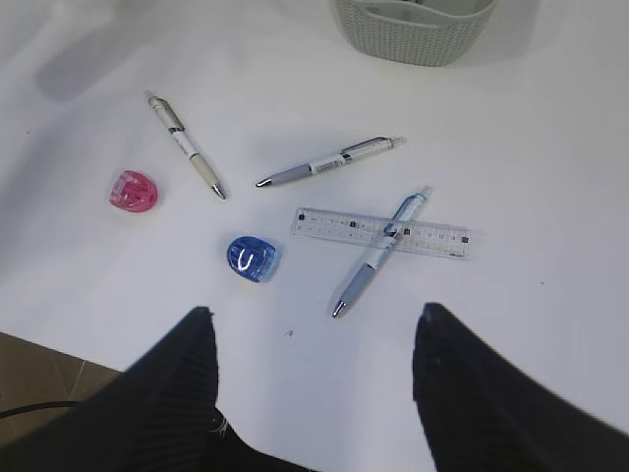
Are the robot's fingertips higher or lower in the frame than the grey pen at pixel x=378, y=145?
Lower

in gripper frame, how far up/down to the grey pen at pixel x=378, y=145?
Down: 5.5 centimetres

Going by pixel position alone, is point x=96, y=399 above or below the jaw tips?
Below

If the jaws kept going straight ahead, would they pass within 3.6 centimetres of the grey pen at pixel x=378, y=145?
No

